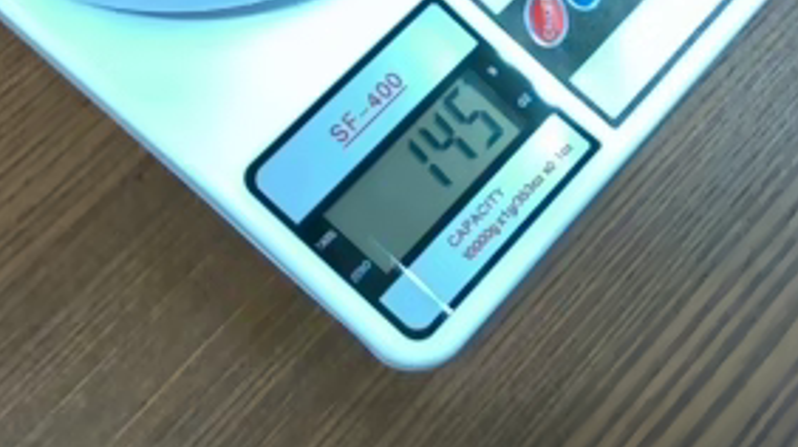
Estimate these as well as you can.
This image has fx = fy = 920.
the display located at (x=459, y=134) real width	20 millimeters
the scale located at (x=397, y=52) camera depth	218 millimeters
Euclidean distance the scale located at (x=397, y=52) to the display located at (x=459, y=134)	25 millimeters
